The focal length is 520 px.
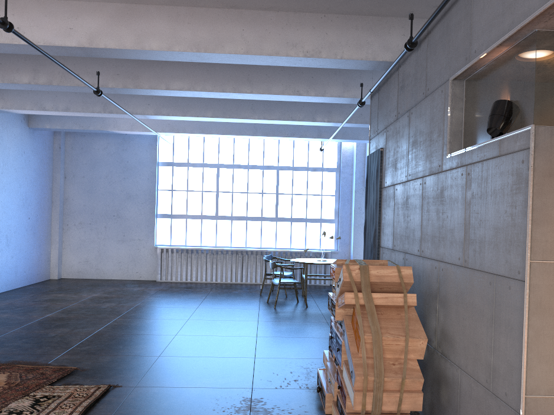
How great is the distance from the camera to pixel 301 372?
5.50 metres

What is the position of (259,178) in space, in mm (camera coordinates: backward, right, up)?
(-13433, -436, 745)

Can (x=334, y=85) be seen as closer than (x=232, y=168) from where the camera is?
Yes

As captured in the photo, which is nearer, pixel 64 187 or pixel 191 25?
pixel 191 25

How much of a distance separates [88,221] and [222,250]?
3.42m

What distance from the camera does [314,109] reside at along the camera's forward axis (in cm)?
980

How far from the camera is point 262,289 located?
11.2 m

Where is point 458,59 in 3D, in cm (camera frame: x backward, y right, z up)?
(-378, 132, 107)

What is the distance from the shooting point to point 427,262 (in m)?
4.31

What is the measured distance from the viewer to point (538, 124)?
2.87 metres

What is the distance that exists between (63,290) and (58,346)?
5.05 m

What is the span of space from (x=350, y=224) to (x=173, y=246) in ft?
14.8

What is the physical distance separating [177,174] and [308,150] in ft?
11.2

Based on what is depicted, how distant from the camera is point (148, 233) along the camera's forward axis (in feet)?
43.4

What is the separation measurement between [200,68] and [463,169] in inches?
203

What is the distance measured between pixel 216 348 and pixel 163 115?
16.3ft

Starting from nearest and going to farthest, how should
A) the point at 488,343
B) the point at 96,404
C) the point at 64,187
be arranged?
the point at 488,343 → the point at 96,404 → the point at 64,187

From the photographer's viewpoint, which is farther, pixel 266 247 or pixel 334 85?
pixel 266 247

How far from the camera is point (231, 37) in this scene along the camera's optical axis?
19.5ft

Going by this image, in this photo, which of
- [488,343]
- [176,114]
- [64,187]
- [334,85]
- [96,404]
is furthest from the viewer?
[64,187]

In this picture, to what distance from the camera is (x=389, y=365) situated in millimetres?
3529

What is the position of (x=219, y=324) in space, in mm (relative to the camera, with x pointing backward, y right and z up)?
(-7903, -875, -1778)

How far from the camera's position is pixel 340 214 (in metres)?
13.3
